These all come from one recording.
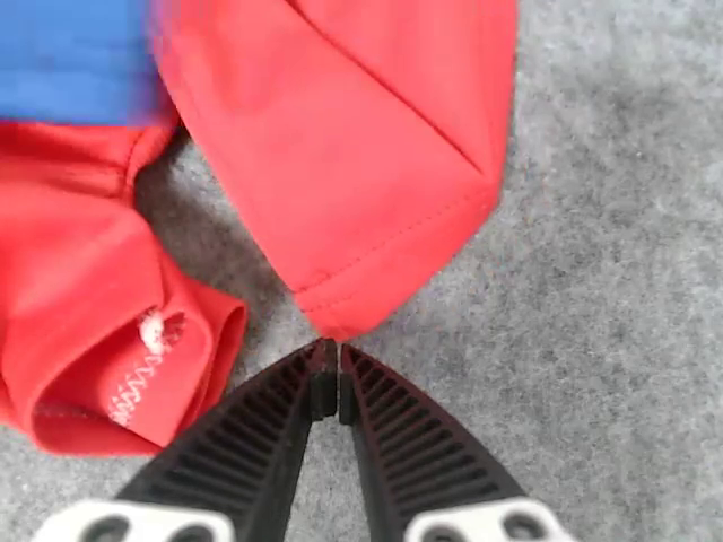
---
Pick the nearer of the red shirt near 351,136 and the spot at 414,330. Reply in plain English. That would be the red shirt near 351,136.
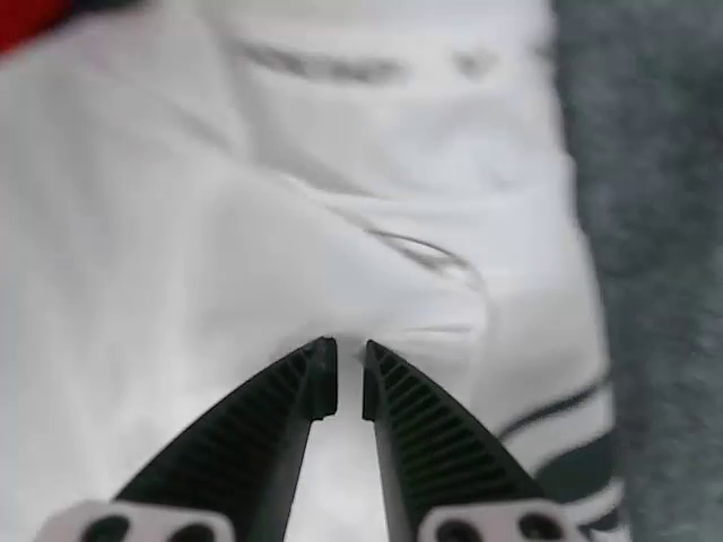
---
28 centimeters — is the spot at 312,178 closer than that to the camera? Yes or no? yes
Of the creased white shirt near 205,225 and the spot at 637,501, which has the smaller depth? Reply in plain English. The creased white shirt near 205,225 is in front.
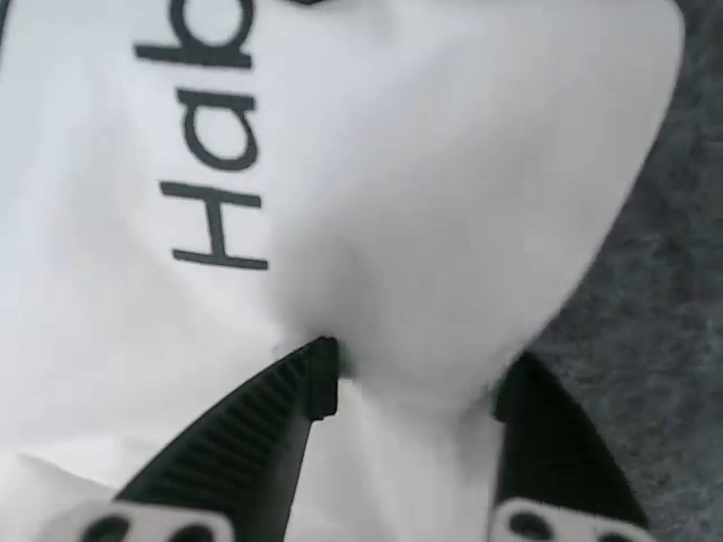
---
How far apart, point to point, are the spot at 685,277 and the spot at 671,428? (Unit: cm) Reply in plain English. ~4.3 centimeters
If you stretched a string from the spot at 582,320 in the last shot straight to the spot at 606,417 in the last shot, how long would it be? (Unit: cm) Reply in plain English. roughly 3.0 centimeters
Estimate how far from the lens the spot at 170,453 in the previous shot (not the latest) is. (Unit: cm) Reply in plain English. That's 8.8 centimeters.
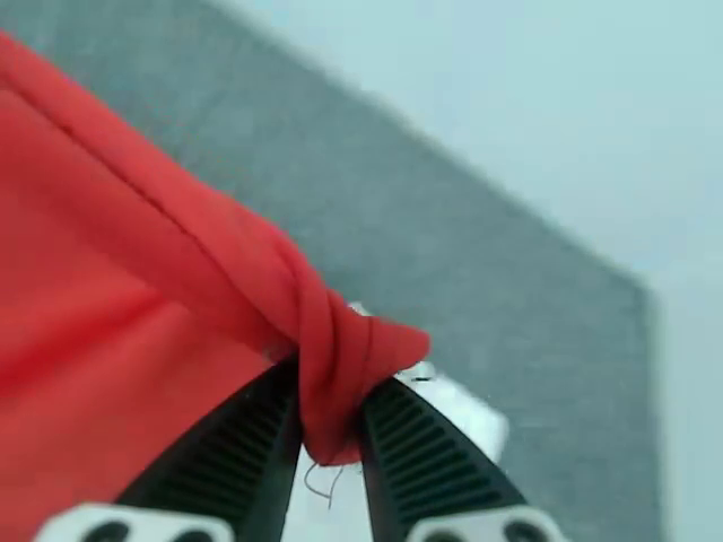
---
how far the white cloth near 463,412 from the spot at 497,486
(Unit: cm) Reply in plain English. 31.5 centimeters or so.
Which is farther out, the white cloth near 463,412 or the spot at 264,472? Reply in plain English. The white cloth near 463,412 lies farther out.
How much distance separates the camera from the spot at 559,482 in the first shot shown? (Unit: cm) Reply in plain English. 16.4 centimeters from the camera.
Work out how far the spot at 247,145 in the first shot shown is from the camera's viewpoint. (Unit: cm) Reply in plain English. Roughly 13.6 centimeters.
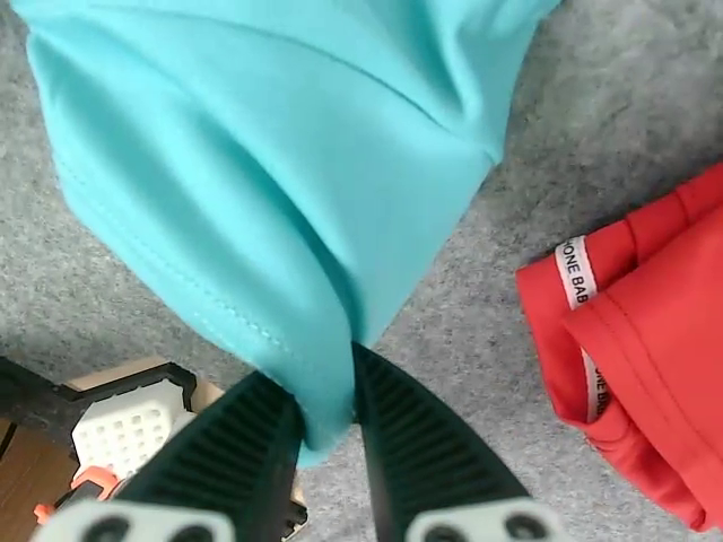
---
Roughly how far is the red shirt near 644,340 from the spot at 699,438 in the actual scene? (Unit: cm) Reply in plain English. It's about 4.9 centimeters.
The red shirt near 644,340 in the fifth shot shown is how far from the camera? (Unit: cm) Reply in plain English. Its depth is about 16.3 centimeters.
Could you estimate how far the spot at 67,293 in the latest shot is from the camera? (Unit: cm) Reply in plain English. 22.9 centimeters, roughly.
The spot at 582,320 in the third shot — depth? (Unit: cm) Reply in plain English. About 12.0 centimeters from the camera.
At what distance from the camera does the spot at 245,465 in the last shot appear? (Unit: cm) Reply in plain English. That's 8.9 centimeters.
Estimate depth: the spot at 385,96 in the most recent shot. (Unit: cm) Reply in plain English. Estimated at 13.2 centimeters.
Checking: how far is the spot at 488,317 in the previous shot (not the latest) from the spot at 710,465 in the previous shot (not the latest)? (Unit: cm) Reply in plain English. Somewhere around 25.3 centimeters.
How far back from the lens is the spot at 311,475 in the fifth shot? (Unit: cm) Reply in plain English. The camera is 27.6 centimeters from the spot at 311,475 in the fifth shot.
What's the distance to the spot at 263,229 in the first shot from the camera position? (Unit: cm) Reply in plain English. Looks like 13.8 centimeters.
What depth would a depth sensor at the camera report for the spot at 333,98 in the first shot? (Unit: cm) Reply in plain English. 13.4 centimeters, roughly.
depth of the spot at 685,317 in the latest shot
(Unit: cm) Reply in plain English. 16.0 centimeters, roughly.
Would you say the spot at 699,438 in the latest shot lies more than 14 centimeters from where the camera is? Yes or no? yes
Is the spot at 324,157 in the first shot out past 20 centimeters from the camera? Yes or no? no
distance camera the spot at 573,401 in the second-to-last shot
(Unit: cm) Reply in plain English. Roughly 44.0 centimeters from the viewpoint.
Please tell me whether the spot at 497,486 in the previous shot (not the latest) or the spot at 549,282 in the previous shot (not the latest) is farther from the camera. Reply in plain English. The more distant is the spot at 549,282 in the previous shot (not the latest).
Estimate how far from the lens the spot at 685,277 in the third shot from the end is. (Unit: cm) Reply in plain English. Maybe 11.3 centimeters.
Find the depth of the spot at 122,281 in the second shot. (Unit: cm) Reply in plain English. I'd estimate 14.0 centimeters.
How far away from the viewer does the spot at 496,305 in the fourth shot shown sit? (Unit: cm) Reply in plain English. The camera is 43.5 centimeters from the spot at 496,305 in the fourth shot shown.
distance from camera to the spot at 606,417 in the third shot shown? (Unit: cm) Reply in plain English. It's 13.1 centimeters away.
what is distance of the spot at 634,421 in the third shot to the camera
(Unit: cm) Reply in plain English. It's about 13.1 centimeters away.
